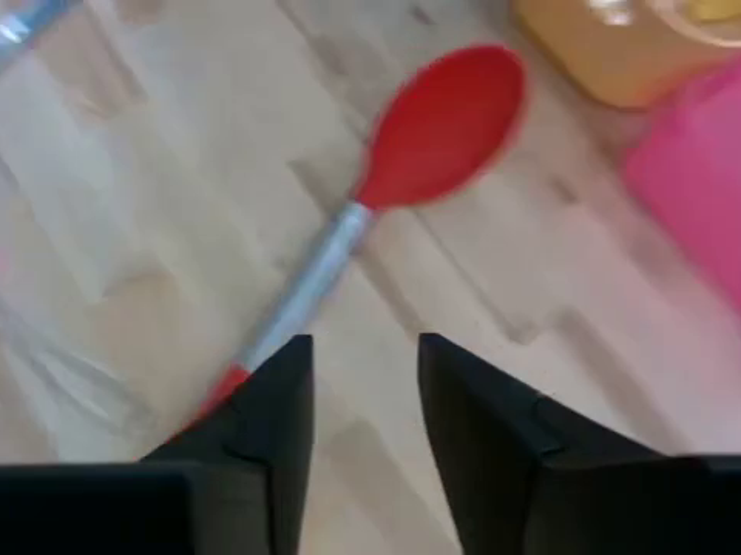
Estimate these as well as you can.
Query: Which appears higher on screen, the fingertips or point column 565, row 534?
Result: the fingertips
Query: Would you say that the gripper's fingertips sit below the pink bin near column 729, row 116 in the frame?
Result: yes
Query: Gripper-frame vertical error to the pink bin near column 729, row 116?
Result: up: 1.5 inches
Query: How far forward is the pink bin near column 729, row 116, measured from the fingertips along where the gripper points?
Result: 9.0 inches
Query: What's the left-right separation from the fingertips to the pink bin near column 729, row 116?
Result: right: 9.4 inches
